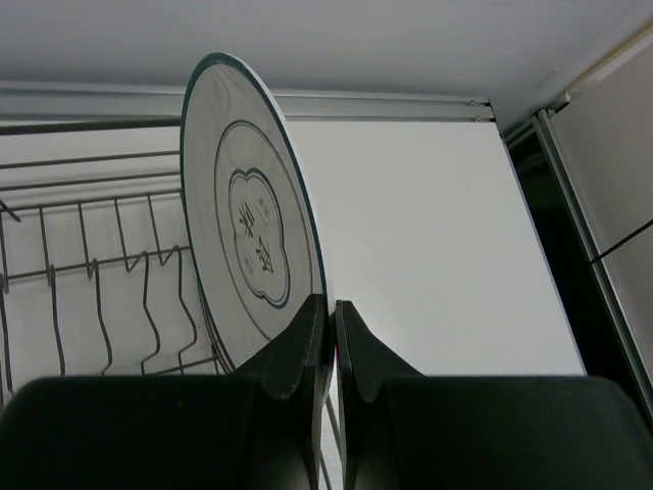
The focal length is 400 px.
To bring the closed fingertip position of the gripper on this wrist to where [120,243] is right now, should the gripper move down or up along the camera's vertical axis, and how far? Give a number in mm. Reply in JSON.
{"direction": "up", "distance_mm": 28}

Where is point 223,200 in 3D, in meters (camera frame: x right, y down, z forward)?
(-0.059, -0.026, 0.214)

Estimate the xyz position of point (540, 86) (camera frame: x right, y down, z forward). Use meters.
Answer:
(0.372, -0.295, 0.717)

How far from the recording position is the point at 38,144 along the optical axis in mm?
394

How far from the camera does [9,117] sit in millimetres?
393

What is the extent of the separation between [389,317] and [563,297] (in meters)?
0.482

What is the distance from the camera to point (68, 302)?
0.360m

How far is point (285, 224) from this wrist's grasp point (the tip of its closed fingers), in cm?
4.1

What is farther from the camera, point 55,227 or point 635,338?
point 635,338

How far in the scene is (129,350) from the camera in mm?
364

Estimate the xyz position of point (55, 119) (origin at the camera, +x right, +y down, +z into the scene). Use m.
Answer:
(-0.287, -0.134, 0.409)

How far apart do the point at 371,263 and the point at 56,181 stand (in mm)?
340

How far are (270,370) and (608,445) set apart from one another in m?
0.063

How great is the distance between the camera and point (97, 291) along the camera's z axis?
1.214 feet

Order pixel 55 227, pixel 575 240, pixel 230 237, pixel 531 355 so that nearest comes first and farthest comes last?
1. pixel 230 237
2. pixel 55 227
3. pixel 531 355
4. pixel 575 240

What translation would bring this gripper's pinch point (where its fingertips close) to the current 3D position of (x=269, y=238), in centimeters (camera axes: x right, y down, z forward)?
(-2.7, -2.7, 3.6)

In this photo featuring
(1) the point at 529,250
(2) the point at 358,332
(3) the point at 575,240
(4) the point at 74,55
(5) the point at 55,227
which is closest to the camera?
(2) the point at 358,332

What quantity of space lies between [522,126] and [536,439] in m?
0.919

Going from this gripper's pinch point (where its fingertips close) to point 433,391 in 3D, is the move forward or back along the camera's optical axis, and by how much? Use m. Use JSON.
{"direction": "back", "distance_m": 0.114}

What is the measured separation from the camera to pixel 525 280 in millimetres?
554

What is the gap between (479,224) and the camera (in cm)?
55.7

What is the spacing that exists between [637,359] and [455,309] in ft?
1.333

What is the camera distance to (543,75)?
0.687 meters

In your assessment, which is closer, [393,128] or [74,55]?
[74,55]

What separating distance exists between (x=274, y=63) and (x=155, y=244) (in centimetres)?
27.1

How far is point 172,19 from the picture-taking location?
0.407 meters
